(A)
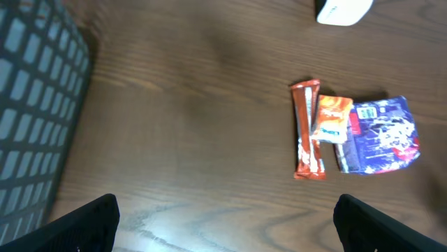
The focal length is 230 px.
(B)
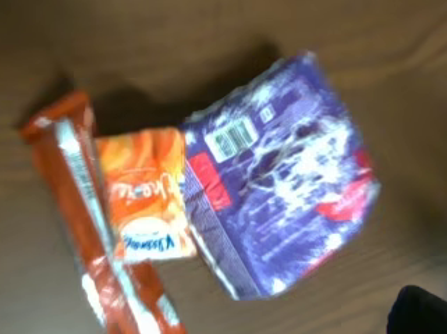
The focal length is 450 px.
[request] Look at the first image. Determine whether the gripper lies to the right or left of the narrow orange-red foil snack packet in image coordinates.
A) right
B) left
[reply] B
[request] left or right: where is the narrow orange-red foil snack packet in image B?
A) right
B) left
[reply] B
